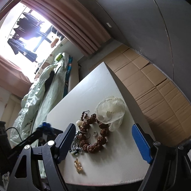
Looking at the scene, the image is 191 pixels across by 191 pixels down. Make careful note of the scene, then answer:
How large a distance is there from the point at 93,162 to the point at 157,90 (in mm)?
616

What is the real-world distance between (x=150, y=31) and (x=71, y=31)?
1.279 meters

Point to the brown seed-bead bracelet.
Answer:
(98, 139)

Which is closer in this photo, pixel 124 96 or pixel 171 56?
pixel 124 96

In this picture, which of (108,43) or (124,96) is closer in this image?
(124,96)

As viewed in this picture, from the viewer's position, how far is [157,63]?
57.5cm

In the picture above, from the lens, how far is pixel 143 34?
0.475 metres

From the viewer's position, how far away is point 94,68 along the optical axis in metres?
1.333

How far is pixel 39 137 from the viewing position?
0.537 feet

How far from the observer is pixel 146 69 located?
27.23 inches

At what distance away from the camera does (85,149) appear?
174mm

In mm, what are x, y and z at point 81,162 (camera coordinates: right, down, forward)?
(-39, 166, 178)

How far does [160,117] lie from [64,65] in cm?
117.0

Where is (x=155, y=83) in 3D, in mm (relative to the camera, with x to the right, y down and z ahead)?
(451, -100, 573)

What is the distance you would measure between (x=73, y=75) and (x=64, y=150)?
3.748 ft

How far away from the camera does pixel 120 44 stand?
47.46 inches

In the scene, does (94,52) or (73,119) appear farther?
(94,52)

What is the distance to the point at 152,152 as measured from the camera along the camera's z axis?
0.057 meters
